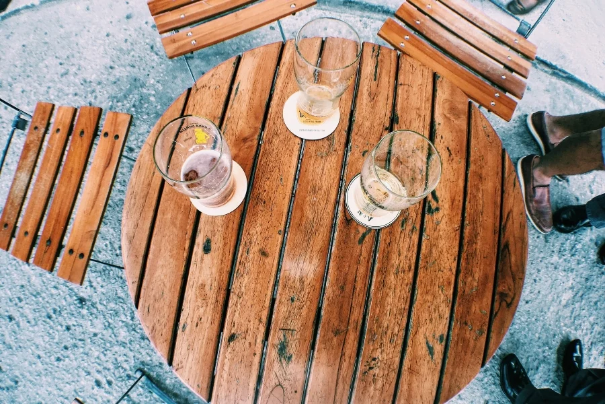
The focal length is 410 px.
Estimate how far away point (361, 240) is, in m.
0.686
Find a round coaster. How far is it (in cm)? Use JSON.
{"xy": [308, 121], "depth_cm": 73.2}
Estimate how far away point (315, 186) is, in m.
0.702
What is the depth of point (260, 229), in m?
0.682
